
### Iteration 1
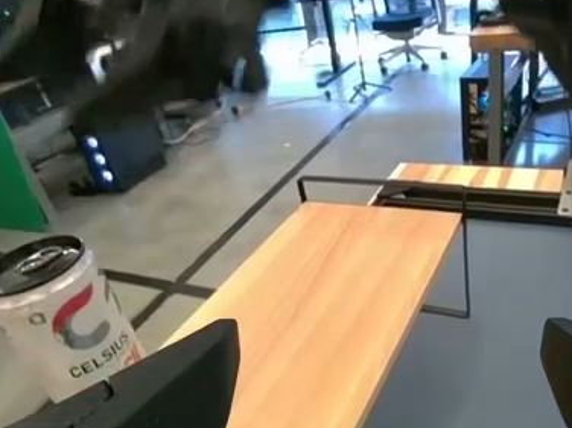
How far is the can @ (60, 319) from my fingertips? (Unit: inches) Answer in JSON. {"value_in": 8.7}

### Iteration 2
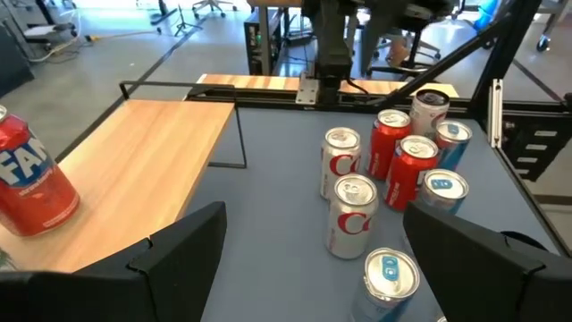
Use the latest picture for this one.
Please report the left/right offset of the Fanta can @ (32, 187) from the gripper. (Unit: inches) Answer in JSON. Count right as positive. {"right_in": -9.6}
